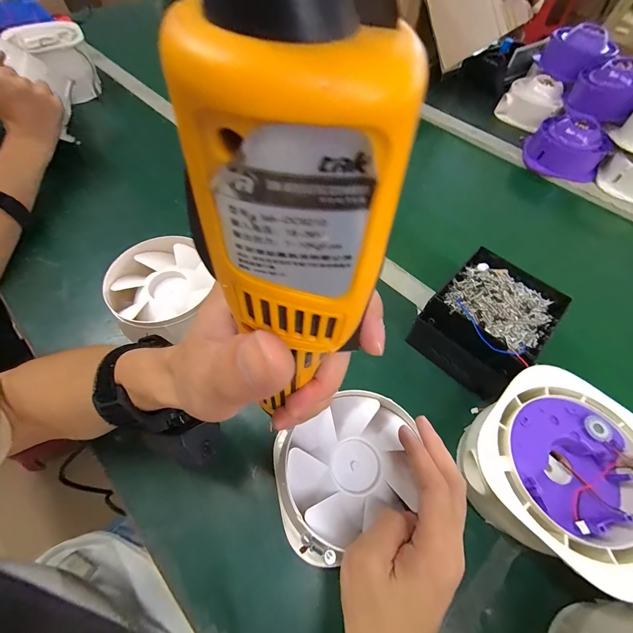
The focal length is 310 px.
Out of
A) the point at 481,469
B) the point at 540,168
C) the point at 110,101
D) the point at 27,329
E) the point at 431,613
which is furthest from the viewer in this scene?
the point at 110,101

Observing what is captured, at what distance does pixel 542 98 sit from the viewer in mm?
637

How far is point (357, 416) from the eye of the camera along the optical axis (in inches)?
10.40

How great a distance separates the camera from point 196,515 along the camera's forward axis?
0.977 ft

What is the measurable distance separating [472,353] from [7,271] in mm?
618

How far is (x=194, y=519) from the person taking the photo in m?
0.296

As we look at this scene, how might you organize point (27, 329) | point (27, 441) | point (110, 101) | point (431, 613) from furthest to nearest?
point (110, 101) > point (27, 329) > point (27, 441) > point (431, 613)

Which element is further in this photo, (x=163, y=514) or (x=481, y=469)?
(x=163, y=514)

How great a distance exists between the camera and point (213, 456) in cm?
31.7

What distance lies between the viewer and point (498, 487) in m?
0.235

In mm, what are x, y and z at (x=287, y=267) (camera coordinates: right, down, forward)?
(-6, -10, 65)

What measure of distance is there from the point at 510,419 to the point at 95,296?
1.710ft

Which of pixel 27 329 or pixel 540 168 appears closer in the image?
pixel 27 329

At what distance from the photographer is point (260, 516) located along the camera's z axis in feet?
0.999

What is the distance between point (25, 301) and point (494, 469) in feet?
1.887

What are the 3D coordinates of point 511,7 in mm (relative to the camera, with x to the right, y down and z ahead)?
(495, -783, 775)

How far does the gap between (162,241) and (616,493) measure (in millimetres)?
486

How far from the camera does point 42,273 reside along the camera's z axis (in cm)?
43.5

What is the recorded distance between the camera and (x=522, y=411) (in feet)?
0.853

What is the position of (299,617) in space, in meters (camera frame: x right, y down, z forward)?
(-0.015, 0.259, 0.263)

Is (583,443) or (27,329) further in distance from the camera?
(27,329)

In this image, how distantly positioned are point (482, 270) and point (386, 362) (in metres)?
0.165

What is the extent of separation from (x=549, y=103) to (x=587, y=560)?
803mm
